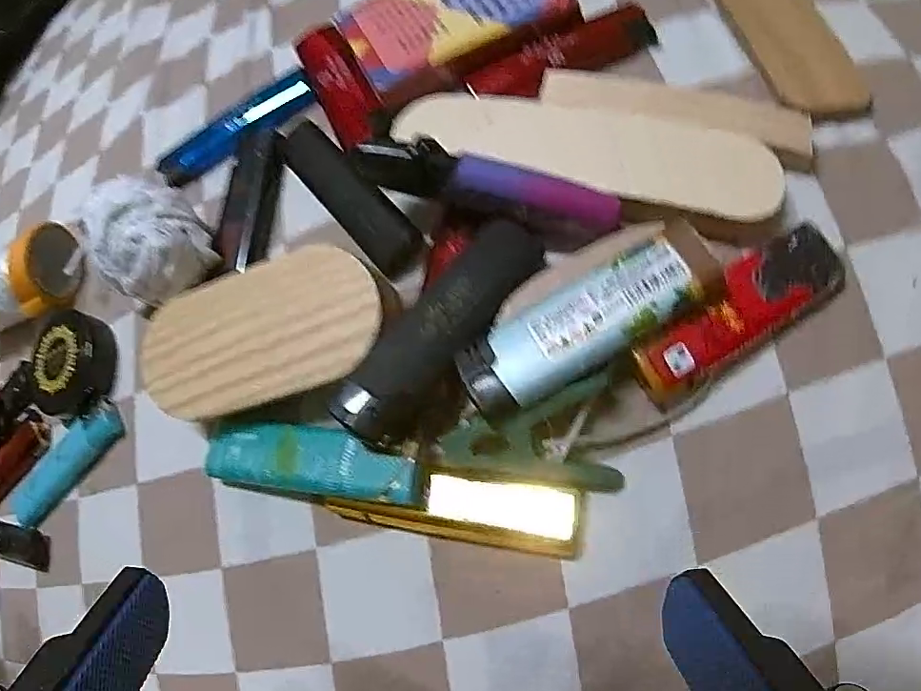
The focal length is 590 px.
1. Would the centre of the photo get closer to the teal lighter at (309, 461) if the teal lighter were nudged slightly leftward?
no
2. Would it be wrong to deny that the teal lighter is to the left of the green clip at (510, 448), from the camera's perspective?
yes
